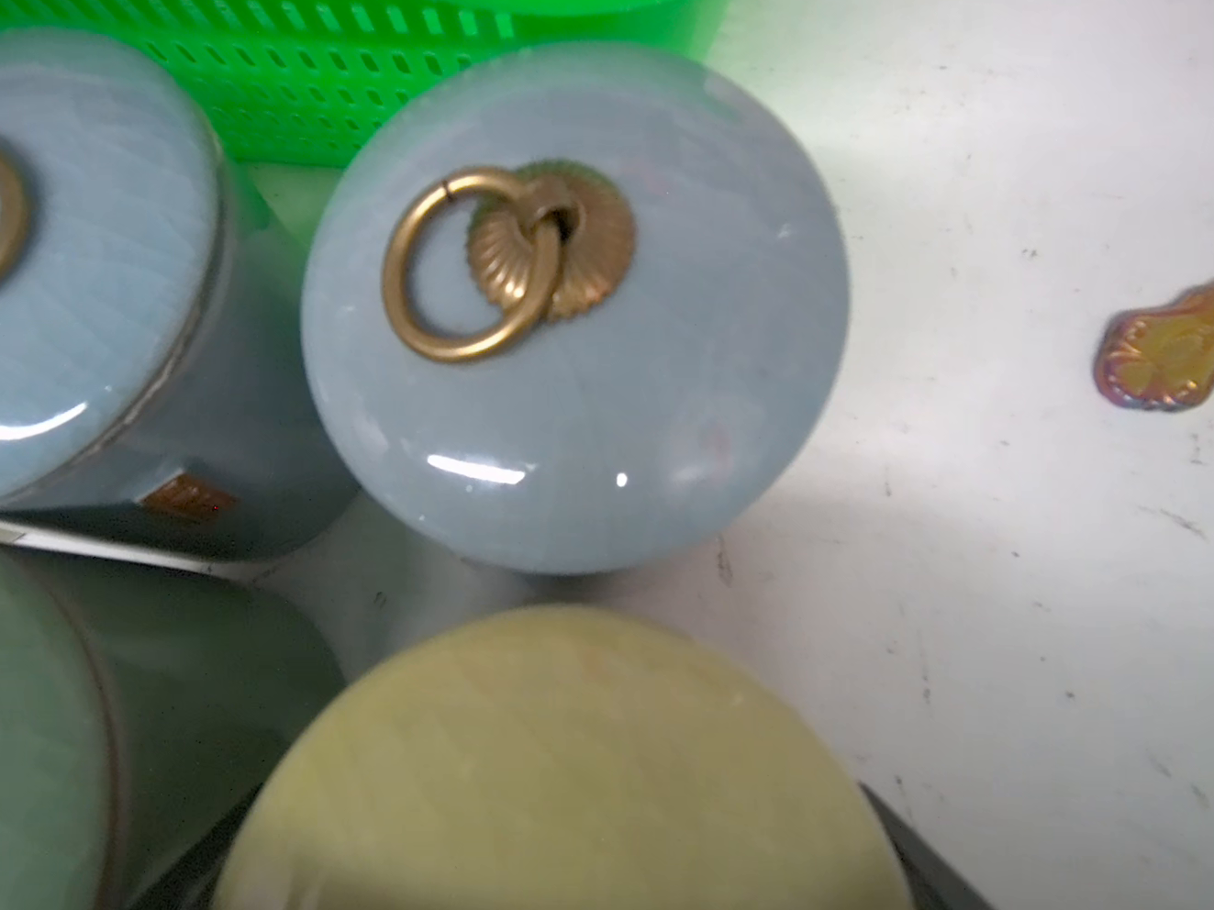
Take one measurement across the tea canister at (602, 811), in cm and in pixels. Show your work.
Actual size ≈ 6.8 cm
Edges: (250, 811), (874, 811)
Size in the image = 874 - 250 = 624 px
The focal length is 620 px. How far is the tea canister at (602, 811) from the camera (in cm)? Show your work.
Distance from the camera = focal length * actual size / size in the image = 620 * 6.8 / 624 = 6.8 cm
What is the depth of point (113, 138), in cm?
9.1
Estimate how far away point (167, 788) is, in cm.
8.8
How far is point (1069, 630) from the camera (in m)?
0.151
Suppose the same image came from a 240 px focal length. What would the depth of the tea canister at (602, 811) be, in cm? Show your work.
Distance from the camera = focal length * actual size / size in the image = 240 * 6.8 / 624 = 2.6 cm
